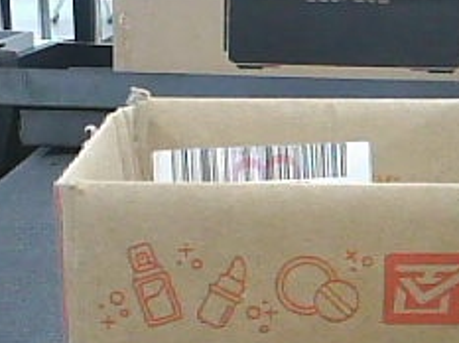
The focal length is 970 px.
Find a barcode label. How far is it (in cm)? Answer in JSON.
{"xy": [343, 162], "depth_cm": 41.9}
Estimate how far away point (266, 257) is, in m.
0.291
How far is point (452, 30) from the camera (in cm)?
94.8
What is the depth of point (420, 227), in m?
0.286
